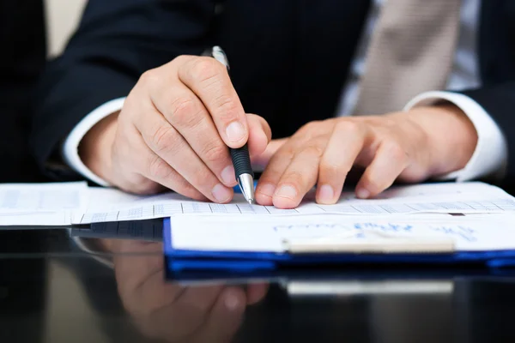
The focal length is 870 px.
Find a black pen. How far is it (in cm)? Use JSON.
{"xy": [242, 151], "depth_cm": 68.7}
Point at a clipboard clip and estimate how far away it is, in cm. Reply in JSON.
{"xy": [368, 244], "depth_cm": 56.7}
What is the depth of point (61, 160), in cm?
91.2
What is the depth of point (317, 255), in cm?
56.7
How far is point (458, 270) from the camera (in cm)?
57.5
